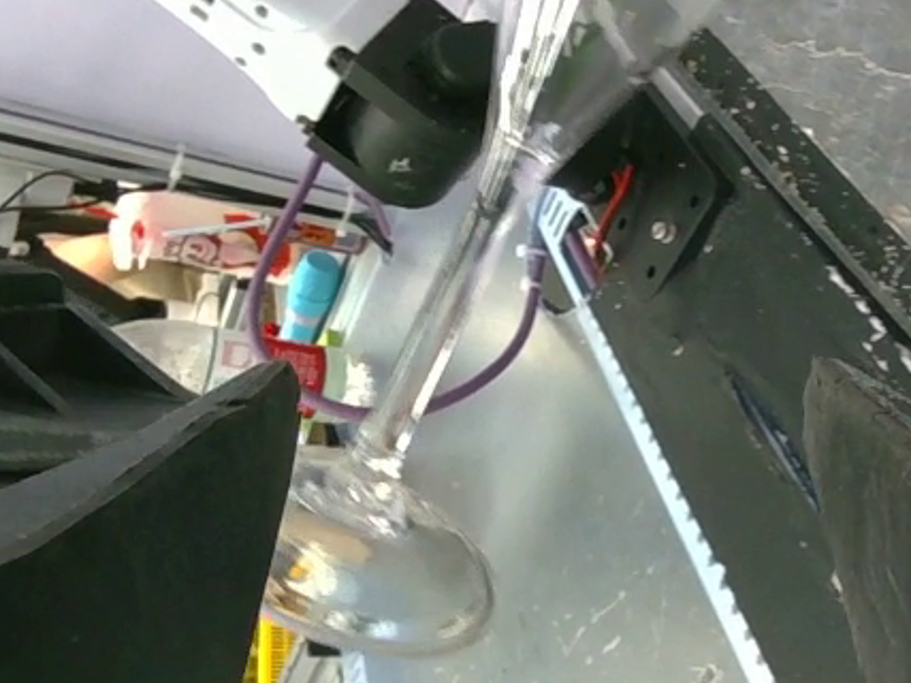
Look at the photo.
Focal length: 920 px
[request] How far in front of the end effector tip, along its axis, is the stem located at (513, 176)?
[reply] 3.9 cm
